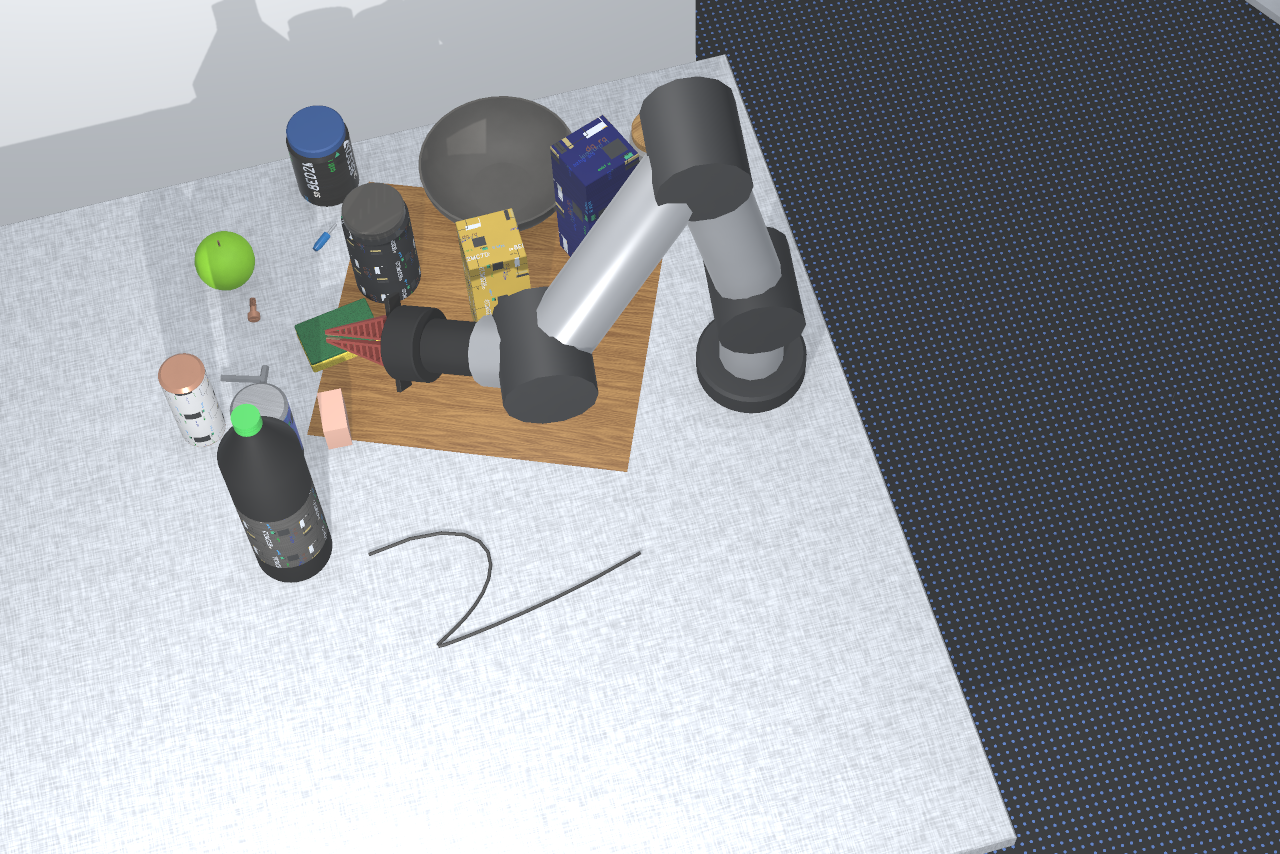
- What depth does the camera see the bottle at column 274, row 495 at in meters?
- Depth: 2.35 m.
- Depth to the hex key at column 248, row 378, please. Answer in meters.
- Approximately 2.66 m.
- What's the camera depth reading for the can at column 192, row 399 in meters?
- About 2.53 m.
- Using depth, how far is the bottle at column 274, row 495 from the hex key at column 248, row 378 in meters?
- Roughly 0.34 m in a straight line.
